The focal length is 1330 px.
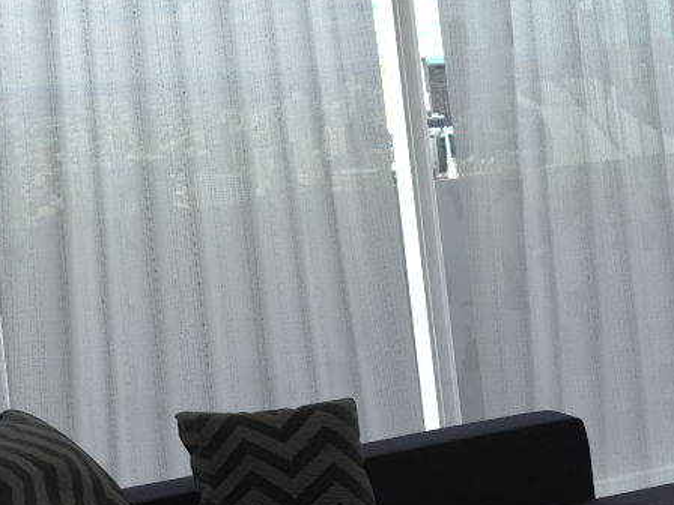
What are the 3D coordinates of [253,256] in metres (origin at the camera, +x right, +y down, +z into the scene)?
(-0.23, 0.01, 3.64)

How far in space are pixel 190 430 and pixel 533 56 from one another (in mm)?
1603

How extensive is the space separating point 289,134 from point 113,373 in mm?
802

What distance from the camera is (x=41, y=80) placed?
3471 millimetres

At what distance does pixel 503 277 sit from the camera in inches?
153

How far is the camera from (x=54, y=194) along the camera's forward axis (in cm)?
347

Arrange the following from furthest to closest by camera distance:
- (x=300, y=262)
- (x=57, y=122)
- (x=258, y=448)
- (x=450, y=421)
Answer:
(x=450, y=421) → (x=300, y=262) → (x=57, y=122) → (x=258, y=448)

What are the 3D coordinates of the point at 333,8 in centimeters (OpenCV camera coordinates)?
(-1, -69, 373)

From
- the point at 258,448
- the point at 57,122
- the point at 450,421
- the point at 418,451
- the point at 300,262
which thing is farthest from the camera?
the point at 450,421

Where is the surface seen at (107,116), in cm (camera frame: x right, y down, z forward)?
(-61, -37, 360)

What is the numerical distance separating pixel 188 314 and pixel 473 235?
0.84m

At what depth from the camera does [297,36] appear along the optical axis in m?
3.71

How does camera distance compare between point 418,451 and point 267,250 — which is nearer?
point 418,451

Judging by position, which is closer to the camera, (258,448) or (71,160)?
(258,448)

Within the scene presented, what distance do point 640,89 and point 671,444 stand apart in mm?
1090

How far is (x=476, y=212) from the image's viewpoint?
12.6 ft

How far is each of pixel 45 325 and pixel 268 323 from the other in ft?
1.93

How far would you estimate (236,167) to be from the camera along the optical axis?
11.9 ft

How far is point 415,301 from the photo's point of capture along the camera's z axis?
13.0 ft

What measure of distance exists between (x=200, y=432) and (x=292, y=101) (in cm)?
115

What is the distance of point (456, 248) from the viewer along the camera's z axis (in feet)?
13.3

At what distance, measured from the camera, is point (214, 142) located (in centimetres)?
368
